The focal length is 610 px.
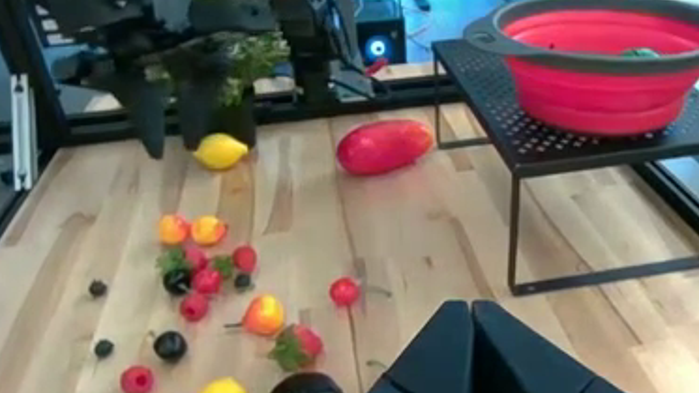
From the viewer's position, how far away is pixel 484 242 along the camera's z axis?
60.3 centimetres

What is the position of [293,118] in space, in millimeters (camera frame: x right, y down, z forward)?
(-78, -111, 906)

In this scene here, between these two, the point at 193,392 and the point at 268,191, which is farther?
the point at 268,191

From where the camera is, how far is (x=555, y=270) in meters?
0.55

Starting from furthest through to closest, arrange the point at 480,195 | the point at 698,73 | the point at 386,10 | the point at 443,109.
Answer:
1. the point at 386,10
2. the point at 443,109
3. the point at 480,195
4. the point at 698,73

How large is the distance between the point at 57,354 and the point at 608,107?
48.9cm

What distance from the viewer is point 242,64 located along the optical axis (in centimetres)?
73.2

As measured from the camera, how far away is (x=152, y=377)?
49.6 centimetres

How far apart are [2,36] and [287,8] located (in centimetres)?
34.8

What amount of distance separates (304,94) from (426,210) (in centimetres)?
32.1

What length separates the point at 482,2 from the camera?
3.97m

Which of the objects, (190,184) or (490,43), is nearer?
(490,43)

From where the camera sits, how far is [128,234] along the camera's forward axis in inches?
26.87

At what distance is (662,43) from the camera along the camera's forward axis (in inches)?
21.05

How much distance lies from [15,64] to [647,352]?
2.642 feet

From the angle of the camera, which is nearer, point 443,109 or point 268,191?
point 268,191

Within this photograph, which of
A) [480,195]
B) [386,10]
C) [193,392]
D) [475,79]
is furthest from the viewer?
[386,10]

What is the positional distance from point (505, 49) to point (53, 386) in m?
0.44

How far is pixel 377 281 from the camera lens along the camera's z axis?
1.864 feet

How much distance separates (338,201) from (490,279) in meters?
0.21

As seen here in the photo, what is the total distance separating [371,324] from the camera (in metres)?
0.52

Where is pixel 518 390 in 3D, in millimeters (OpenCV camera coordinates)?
(20, 23, 70)

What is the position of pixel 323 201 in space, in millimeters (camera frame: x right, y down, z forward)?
(-27, 6, 702)
